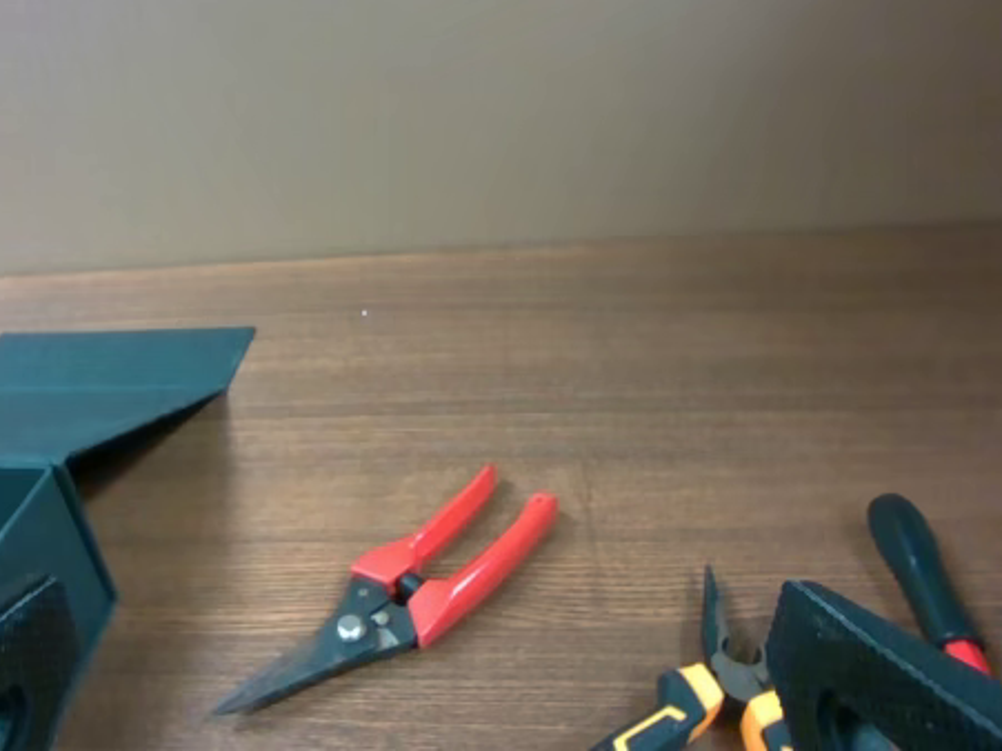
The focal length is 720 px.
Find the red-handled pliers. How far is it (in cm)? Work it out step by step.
Position in the image: (398, 607)
Edge pixels: (355, 563), (416, 648)
Size in pixels = √((416 - 355)² + (648 - 563)²) = 105 px
Real size ≈ 4.6 cm
Depth = focal length · real size / size in pixels = 720 · 4.6 / 105 = 31.5 cm
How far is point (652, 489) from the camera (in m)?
0.36
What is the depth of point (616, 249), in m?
0.60
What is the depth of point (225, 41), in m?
0.53
